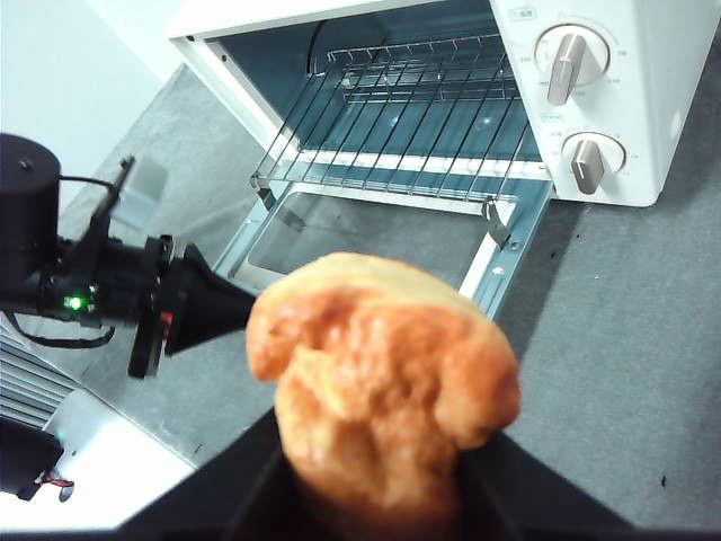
oven in frame = yes
depth of point column 699, row 253 = 0.33 metres
lens-to-point column 35, row 53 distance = 1.23 metres
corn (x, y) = not in view
